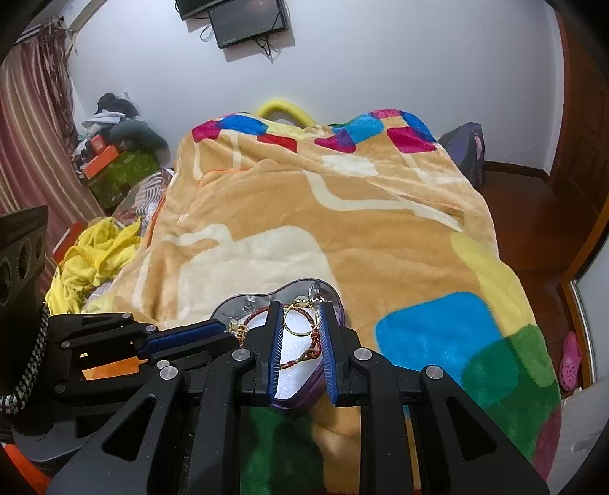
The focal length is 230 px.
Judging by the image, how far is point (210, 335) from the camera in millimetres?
132

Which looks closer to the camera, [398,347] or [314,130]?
[398,347]

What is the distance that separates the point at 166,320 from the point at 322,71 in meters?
1.35

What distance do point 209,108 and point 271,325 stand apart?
1.58 m

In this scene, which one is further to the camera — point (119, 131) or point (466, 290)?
point (119, 131)

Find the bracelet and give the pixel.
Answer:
(308, 354)

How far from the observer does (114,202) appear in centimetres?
132.1

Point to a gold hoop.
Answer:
[298, 322]

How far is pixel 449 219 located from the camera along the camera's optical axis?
279 mm

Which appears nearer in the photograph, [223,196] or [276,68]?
[223,196]

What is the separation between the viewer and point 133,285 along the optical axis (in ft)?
0.83

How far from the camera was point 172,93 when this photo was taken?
1143 millimetres

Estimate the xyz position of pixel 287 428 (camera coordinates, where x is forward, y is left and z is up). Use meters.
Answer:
(0.121, 0.006, -0.115)

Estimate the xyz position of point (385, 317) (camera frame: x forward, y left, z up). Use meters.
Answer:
(0.171, -0.070, -0.052)

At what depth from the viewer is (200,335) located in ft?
0.42

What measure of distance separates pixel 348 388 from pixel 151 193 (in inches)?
44.37

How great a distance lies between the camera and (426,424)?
5.0cm

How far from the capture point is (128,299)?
23.3cm

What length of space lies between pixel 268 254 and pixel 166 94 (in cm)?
162.4
